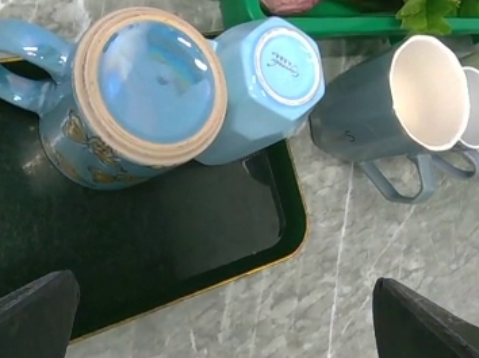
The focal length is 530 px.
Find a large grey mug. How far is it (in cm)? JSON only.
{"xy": [402, 104], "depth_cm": 39.1}
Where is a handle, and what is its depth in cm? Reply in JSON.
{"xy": [26, 41], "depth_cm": 26.4}
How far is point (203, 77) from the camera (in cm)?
28.2
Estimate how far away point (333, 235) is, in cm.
47.0
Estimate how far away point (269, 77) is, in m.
0.312
